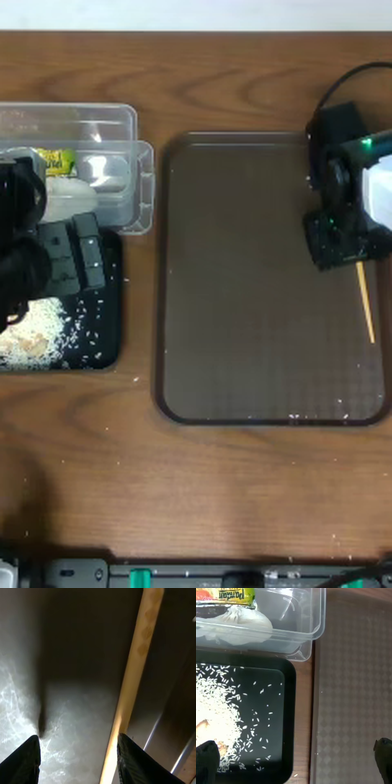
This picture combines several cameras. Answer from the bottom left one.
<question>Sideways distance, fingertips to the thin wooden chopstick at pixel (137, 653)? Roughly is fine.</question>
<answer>About 3 cm right.</answer>
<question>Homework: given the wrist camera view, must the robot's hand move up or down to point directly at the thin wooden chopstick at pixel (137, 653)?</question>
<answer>Up, in the image.</answer>
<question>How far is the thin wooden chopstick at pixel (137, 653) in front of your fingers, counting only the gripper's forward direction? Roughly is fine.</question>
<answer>1 cm in the pointing direction.</answer>
